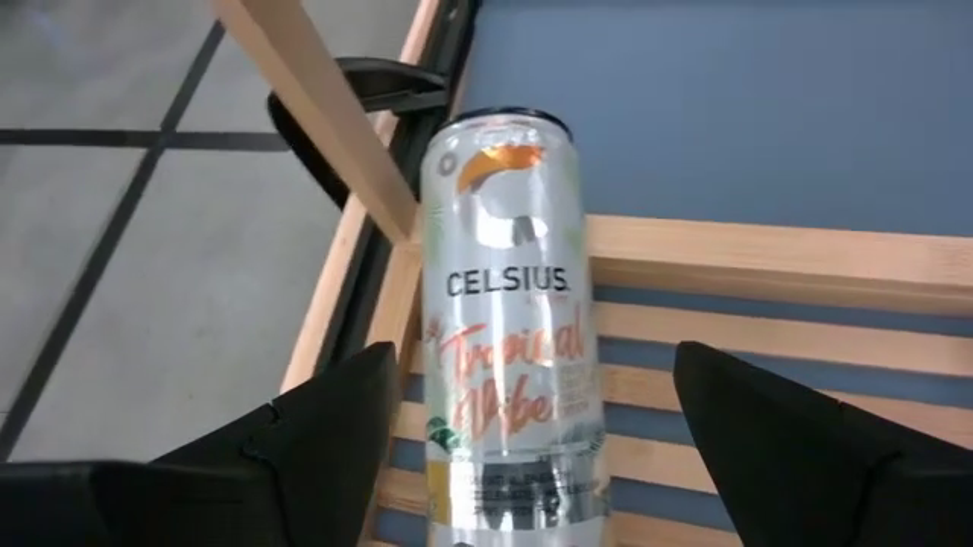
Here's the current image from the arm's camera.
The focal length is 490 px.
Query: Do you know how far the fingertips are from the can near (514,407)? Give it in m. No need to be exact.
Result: 0.03 m
